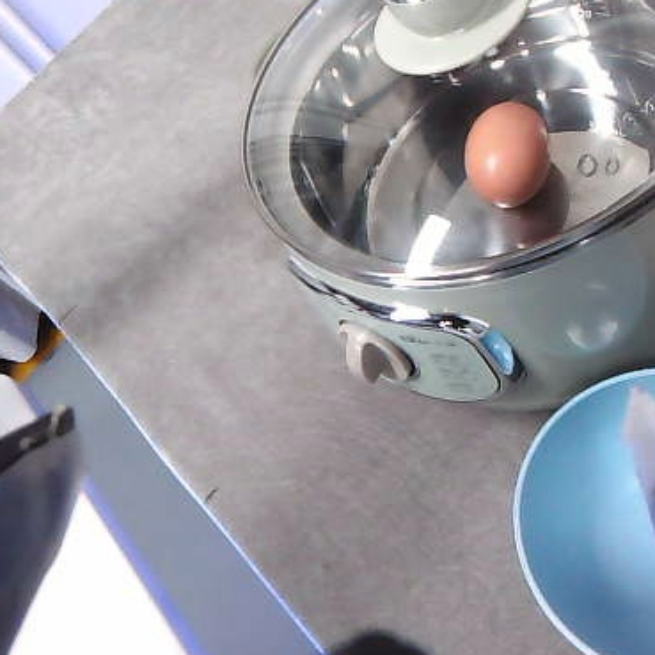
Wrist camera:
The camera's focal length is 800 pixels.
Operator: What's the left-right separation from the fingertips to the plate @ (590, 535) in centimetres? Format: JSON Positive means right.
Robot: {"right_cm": 9.8}
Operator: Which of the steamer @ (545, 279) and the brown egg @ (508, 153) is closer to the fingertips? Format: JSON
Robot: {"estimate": "steamer"}
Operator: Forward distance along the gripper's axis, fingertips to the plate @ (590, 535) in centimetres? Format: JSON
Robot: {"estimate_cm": 16.5}
